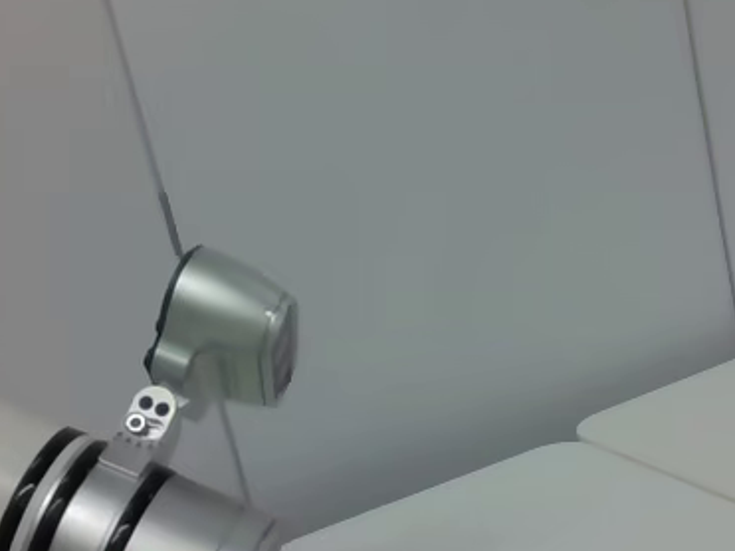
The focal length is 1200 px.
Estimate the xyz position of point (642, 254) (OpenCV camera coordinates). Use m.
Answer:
(0.203, -0.015, 0.881)

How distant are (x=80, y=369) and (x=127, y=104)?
6.59 inches

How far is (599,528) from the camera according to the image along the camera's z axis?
0.669 meters

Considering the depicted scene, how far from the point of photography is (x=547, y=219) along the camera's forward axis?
85.0cm

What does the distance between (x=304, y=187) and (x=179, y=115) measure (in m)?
0.092

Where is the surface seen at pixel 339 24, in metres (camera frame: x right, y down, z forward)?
(-0.018, -0.161, 0.776)

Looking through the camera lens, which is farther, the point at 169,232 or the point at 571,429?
the point at 571,429

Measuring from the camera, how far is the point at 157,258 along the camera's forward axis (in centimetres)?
76.0

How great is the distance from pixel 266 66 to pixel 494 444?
315 mm

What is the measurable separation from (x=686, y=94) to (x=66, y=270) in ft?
1.490

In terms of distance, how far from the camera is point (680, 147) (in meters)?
0.877

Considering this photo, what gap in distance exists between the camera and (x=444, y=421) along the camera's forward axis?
847 mm

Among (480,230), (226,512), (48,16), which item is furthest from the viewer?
(480,230)

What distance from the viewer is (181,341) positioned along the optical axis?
45.2 centimetres

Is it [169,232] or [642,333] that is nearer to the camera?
[169,232]

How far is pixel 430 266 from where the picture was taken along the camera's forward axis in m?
0.825

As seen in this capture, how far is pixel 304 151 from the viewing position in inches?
30.74

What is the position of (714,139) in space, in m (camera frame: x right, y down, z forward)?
(0.256, -0.100, 0.885)

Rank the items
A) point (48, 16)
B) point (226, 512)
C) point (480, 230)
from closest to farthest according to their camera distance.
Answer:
point (226, 512), point (48, 16), point (480, 230)

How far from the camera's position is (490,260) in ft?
2.754

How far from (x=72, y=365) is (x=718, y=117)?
0.492 m

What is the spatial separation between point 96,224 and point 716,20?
0.463m
